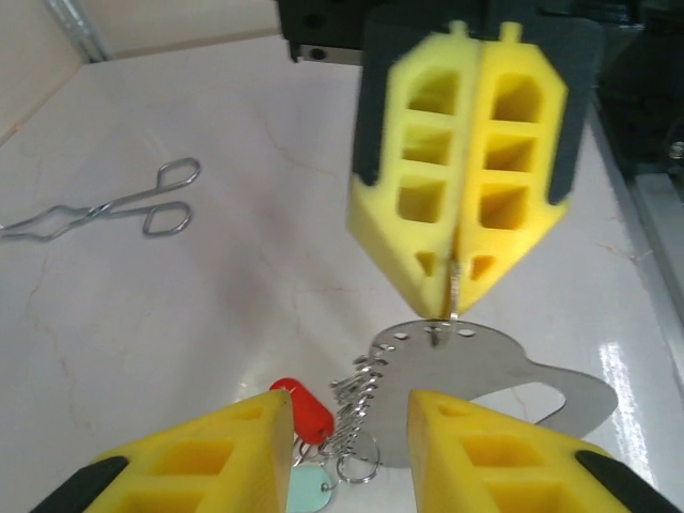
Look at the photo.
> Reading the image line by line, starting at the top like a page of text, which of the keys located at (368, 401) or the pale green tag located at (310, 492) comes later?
the pale green tag
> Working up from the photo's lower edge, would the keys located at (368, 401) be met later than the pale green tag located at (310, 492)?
yes
